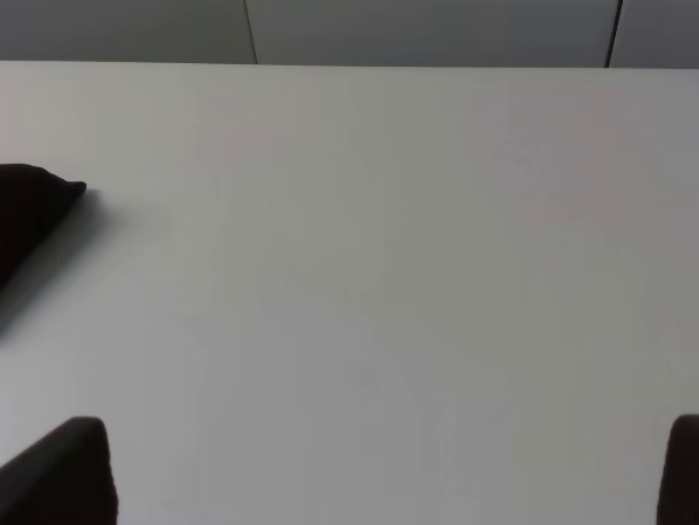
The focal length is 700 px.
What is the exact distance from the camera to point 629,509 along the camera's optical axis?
14.35 inches

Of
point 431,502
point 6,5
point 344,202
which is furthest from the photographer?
point 6,5

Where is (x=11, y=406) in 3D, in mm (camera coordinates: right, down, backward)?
(-209, 89, -442)

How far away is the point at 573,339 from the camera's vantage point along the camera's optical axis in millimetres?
439

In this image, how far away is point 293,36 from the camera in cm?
78.1

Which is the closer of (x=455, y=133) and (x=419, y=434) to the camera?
(x=419, y=434)

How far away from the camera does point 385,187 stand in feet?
1.81

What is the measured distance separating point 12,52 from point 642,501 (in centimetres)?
83.5

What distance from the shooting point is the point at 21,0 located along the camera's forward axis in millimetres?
808

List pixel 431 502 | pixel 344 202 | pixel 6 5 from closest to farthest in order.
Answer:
pixel 431 502 → pixel 344 202 → pixel 6 5

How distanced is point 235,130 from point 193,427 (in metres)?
0.29

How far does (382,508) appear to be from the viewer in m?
0.38

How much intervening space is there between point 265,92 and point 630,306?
1.236 feet

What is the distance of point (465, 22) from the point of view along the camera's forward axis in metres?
0.74

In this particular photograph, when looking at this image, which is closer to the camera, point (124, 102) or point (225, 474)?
point (225, 474)

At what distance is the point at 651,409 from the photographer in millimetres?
402

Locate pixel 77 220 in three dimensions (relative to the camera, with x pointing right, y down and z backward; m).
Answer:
(-0.212, -0.033, -0.556)

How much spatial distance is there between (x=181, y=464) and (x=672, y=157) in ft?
1.38

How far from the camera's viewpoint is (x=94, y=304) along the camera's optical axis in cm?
49.4

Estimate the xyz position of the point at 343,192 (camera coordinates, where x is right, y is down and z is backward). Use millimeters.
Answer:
(-5, -55, -551)

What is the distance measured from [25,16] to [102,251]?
0.45 m

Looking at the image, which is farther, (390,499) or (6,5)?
(6,5)

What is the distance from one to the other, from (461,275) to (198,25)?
482 mm
